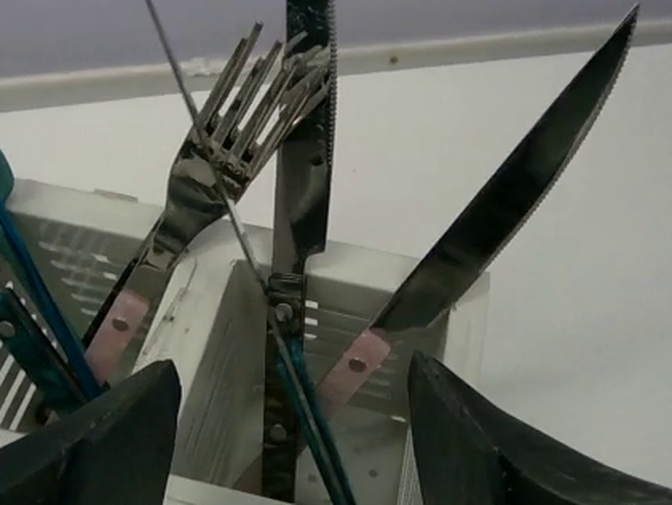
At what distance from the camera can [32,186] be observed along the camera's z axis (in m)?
0.23

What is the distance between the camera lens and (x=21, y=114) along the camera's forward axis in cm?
42.5

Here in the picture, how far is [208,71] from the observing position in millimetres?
474

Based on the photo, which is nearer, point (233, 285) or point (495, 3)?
point (233, 285)

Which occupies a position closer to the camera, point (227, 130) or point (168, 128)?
point (227, 130)

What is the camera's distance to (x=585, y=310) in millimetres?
357

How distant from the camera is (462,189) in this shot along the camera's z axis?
404mm

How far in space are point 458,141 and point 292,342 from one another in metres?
0.26

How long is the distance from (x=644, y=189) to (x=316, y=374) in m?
0.27

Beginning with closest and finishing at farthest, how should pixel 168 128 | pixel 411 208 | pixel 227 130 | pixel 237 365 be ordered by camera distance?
pixel 227 130 < pixel 237 365 < pixel 411 208 < pixel 168 128

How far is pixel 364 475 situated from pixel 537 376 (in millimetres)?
112

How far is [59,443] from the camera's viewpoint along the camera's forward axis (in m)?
0.09

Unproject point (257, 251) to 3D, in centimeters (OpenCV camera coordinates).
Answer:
(-2.7, 0.0, 21.4)

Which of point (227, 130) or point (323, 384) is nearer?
point (227, 130)

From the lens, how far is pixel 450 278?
0.20m

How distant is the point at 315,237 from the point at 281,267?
17 millimetres

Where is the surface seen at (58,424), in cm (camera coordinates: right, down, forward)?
(-4.6, 2.8, 10.0)

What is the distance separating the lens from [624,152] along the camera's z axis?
16.81 inches

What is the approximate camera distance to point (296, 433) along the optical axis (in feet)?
0.75

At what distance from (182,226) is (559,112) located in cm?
11.8

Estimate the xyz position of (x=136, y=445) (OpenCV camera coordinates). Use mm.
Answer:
(-37, 35, 112)

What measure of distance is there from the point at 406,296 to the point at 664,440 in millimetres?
200

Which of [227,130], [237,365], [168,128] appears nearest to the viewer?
[227,130]
